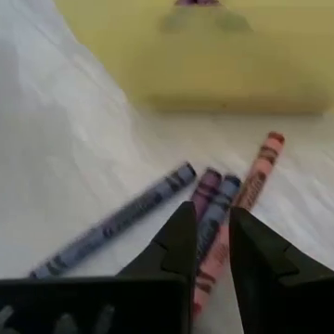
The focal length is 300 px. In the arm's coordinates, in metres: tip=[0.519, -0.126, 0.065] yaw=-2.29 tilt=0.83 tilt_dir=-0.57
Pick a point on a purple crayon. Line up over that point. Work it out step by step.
Purple crayon: pixel (206, 192)
Spot straight below the gripper: (219, 245)
Gap right in the picture ≈ -0.006 m
Gap up in the picture ≈ 0.028 m
Picture right, in the arm's axes = (cos(yaw), sin(yaw)) = (cos(-2.29), sin(-2.29)) = (-0.659, -0.752)
Picture up, in the arm's axes = (-sin(yaw), cos(yaw)) = (0.752, -0.659)
Move = gap right * picture right + gap up * picture up = -0.006 * (-0.659, -0.752) + 0.028 * (0.752, -0.659) = (0.025, -0.014) m
Goal = tip + move = (0.519, -0.126) + (0.025, -0.014) = (0.544, -0.140) m
Distance to move = sqrt(0.025^2 + (-0.014)^2) = 0.029 m
Already lined up (within 0.02 m)? 0.029 >= 0.02, so no
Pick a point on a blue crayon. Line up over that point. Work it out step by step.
Blue crayon: pixel (224, 192)
Spot straight below the gripper: (219, 245)
Gap right in the picture ≈ 0.004 m
Gap up in the picture ≈ 0.027 m
Picture right, in the arm's axes = (cos(yaw), sin(yaw)) = (cos(-2.29), sin(-2.29)) = (-0.659, -0.752)
Picture up, in the arm's axes = (-sin(yaw), cos(yaw)) = (0.752, -0.659)
Move = gap right * picture right + gap up * picture up = 0.004 * (-0.659, -0.752) + 0.027 * (0.752, -0.659) = (0.018, -0.021) m
Goal = tip + move = (0.519, -0.126) + (0.018, -0.021) = (0.537, -0.147) m
Distance to move = sqrt(0.018^2 + (-0.021)^2) = 0.028 m
Already lined up (within 0.02 m)? 0.028 >= 0.02, so no
